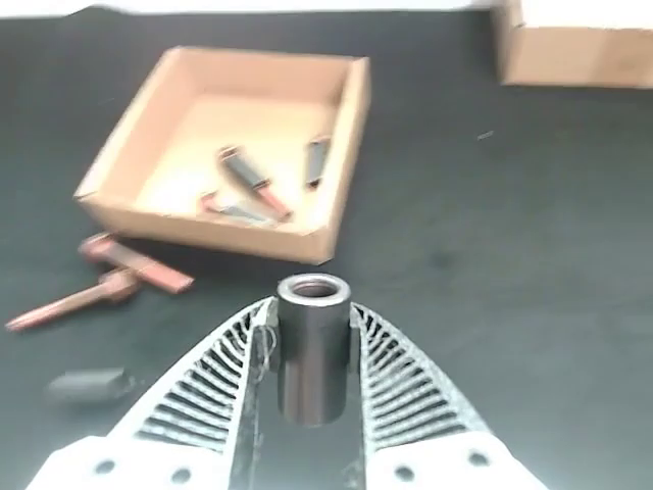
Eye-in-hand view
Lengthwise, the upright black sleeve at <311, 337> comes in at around 41 millimetres.
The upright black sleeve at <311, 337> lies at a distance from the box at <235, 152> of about 250 millimetres.
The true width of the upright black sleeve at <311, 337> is 19 millimetres.
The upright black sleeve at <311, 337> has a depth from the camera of 118 millimetres.
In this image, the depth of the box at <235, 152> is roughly 343 millimetres.
